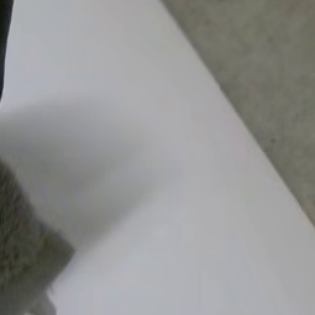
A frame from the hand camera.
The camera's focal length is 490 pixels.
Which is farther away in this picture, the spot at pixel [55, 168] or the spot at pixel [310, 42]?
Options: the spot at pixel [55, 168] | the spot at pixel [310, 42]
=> the spot at pixel [310, 42]
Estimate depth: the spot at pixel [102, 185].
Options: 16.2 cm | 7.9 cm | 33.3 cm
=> 33.3 cm
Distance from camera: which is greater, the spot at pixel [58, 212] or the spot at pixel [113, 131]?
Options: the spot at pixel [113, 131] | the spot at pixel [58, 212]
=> the spot at pixel [113, 131]
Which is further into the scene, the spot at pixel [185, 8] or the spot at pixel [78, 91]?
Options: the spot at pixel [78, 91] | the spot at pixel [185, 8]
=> the spot at pixel [185, 8]
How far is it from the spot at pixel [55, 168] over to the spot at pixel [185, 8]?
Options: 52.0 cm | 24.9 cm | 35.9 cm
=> 35.9 cm
